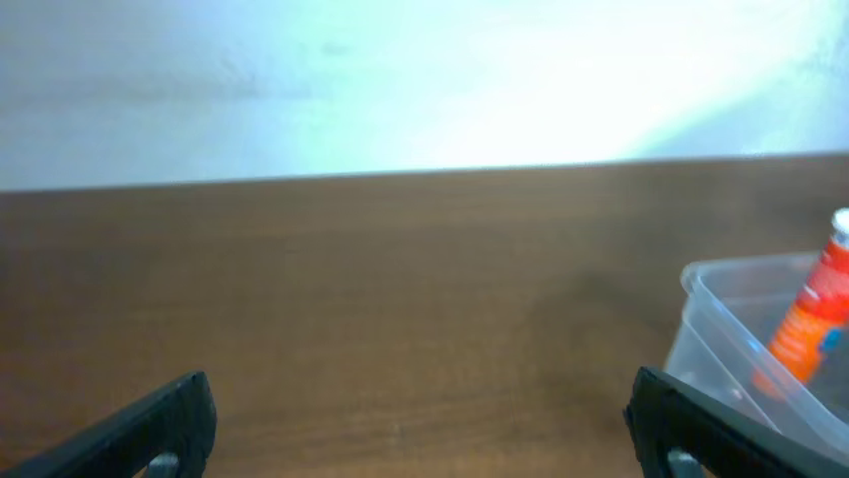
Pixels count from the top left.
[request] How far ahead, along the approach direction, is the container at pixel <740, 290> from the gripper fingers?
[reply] 188 millimetres.
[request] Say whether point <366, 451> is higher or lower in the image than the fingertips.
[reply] Lower.
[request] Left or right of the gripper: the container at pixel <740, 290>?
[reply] Right.
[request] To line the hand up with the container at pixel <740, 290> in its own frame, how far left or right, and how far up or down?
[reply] 225 millimetres to the right and 94 millimetres down.
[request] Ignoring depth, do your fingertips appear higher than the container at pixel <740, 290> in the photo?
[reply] No.
